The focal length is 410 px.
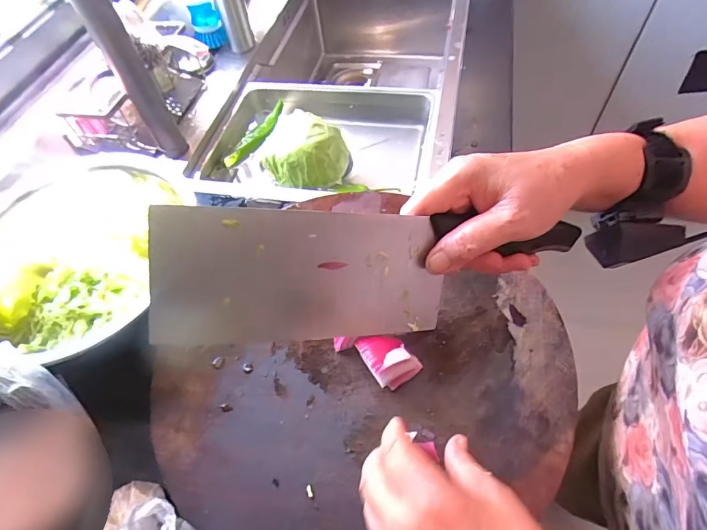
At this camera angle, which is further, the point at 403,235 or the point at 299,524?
the point at 299,524

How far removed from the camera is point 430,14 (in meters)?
1.106

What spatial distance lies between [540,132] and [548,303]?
42.14 inches

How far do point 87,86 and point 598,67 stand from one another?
46.91 inches

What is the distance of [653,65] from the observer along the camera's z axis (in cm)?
101.9

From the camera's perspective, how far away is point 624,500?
30.4 centimetres

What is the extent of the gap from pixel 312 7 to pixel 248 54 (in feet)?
0.991

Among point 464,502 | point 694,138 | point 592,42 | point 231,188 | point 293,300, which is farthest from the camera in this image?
point 592,42

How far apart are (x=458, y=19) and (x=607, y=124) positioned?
0.662 m

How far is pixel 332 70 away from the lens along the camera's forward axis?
1.131 m

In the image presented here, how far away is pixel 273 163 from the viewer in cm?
59.1

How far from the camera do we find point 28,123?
55.7cm

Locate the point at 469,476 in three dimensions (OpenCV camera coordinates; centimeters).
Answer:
(7.3, 13.3, 25.5)

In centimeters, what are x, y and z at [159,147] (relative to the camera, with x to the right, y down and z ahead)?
(-28.8, -17.5, 60.2)

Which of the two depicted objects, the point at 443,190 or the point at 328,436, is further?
the point at 328,436

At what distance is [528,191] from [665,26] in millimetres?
1085

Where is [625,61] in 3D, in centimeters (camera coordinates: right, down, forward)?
(71.2, -53.3, 106.2)

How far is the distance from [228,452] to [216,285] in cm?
17.6

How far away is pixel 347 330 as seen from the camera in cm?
26.6

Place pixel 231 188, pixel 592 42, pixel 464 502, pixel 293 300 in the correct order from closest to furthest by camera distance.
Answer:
pixel 464 502, pixel 293 300, pixel 231 188, pixel 592 42

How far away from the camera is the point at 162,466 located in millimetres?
328

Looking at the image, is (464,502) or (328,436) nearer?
(464,502)

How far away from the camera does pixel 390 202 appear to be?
1.511ft
